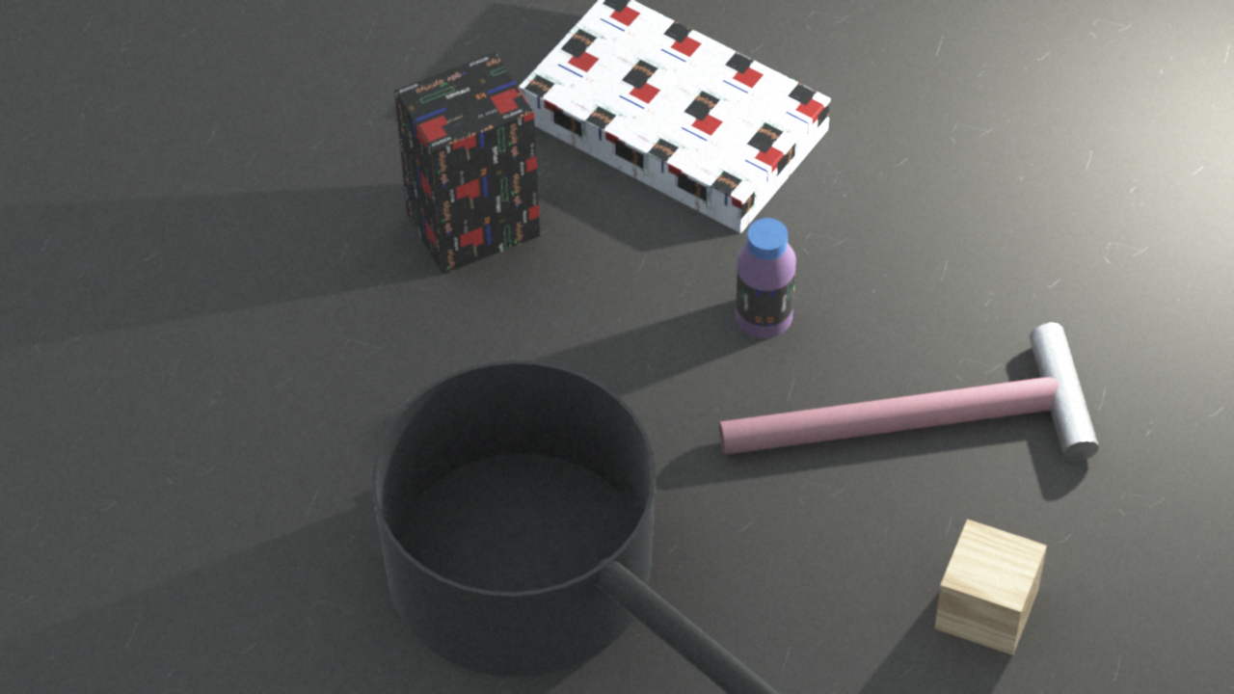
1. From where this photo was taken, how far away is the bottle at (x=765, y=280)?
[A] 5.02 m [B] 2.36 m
[B] 2.36 m
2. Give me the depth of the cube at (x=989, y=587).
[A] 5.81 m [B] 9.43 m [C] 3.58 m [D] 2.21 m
[D] 2.21 m
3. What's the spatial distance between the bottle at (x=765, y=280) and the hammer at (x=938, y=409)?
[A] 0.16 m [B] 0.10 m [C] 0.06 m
[A] 0.16 m
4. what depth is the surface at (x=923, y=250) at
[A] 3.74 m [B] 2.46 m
[B] 2.46 m
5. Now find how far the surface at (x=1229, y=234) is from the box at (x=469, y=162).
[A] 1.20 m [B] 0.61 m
[B] 0.61 m
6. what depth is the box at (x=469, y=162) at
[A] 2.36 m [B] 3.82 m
[A] 2.36 m
